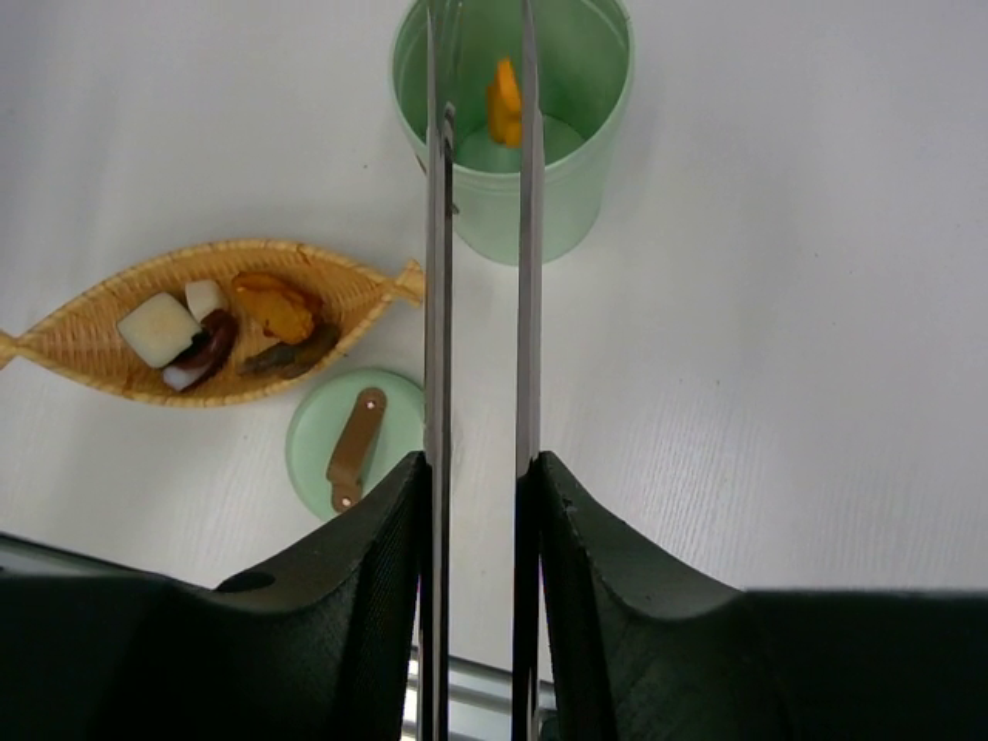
Tell me the distance from the viewpoint to the green lid located at (320,417). Tell me briefly.
=> In this image, the depth of the green lid located at (320,417) is roughly 39.1 centimeters.
Before I do anything, I need to know how wide the food located at (159,331) is. Tell me briefly.
=> A grasp on the food located at (159,331) requires a jaw opening of about 4.1 centimeters.
Camera distance of the food located at (159,331)? Tell me briefly.
=> The food located at (159,331) lies at roughly 39.0 centimeters from the camera.
How far is the orange woven dish located at (77,343) from where the picture was taken? Tell me briefly.
=> The orange woven dish located at (77,343) sits 39.9 centimeters from the camera.
